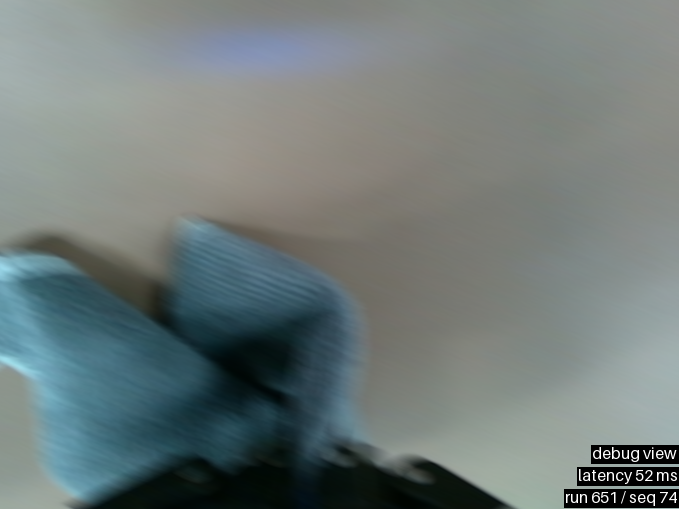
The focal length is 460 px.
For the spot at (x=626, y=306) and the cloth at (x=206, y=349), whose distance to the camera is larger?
the spot at (x=626, y=306)
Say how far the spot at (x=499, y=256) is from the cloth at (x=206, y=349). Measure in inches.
~4.2 in
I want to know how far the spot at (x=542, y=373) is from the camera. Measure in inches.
~8.3 in
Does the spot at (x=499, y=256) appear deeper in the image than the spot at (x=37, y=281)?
yes
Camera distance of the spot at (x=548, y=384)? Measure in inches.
~8.5 in
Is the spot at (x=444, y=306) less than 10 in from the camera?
yes
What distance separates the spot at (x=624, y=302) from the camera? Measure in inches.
~7.7 in
